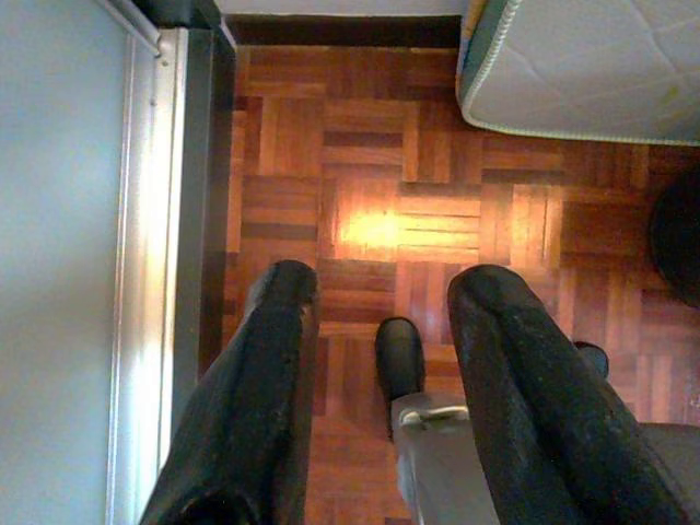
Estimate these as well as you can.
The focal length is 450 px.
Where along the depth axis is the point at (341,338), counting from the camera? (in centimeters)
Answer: 68.7 centimeters
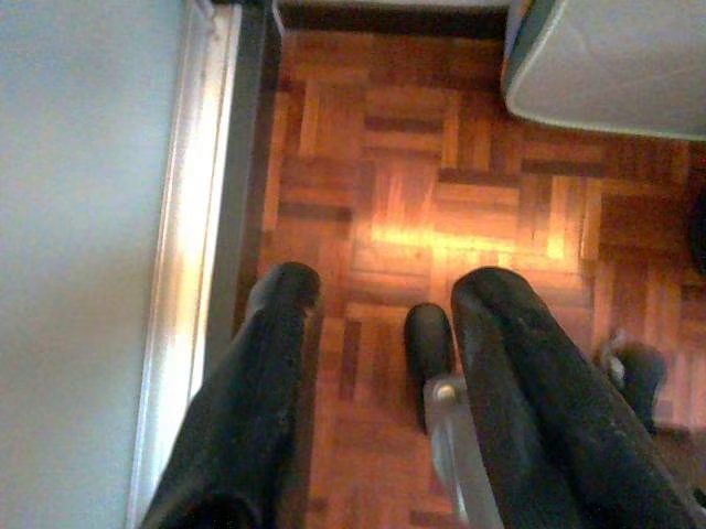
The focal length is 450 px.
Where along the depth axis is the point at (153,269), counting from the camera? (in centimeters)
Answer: 54.6 centimeters
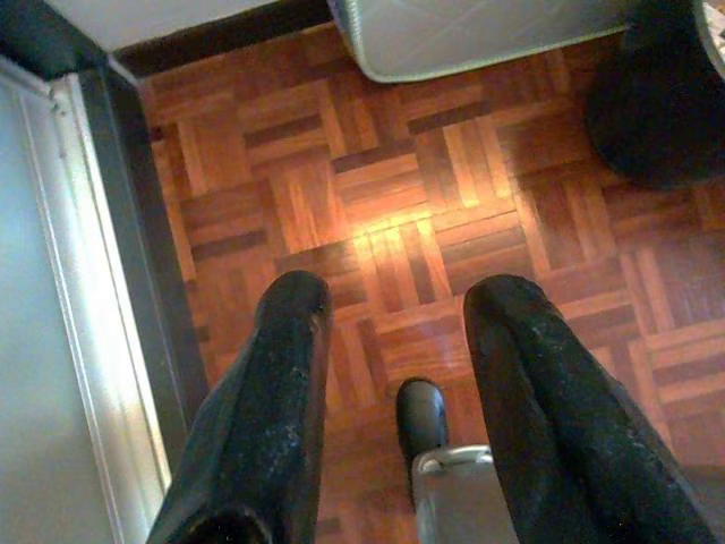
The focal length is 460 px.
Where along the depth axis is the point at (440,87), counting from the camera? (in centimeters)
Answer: 68.4 centimeters
